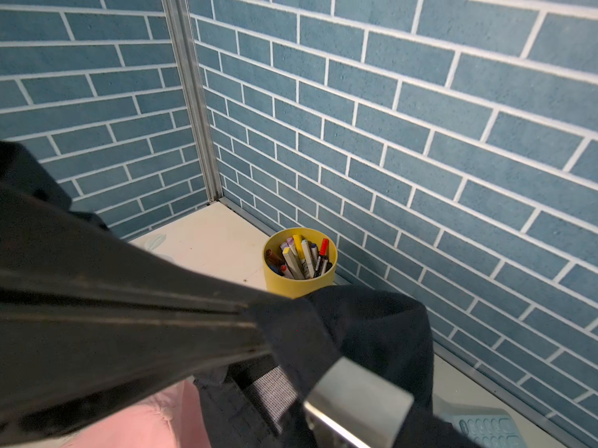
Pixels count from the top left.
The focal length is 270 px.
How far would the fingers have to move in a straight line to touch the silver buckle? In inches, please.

1.5 in

